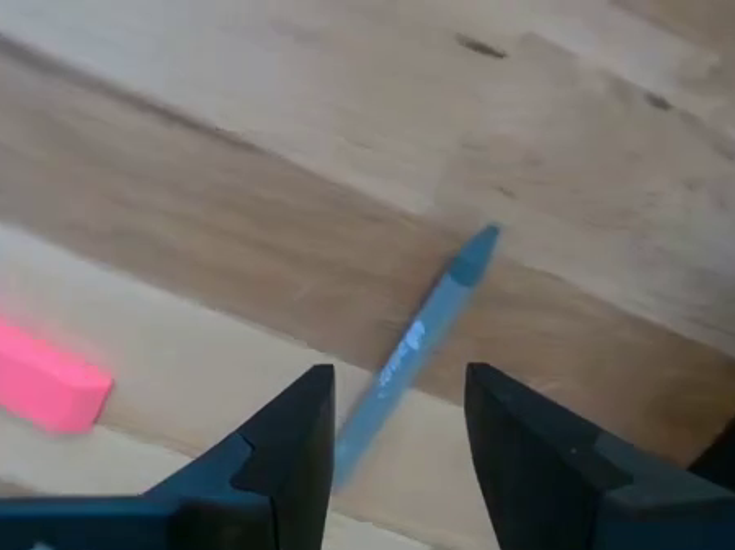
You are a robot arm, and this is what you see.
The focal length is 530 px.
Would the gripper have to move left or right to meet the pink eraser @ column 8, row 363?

left

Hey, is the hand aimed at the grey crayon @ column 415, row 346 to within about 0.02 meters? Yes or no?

yes

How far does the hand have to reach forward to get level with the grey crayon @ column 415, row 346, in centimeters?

2.7 centimeters

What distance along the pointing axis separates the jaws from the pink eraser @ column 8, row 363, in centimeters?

2.9 centimeters

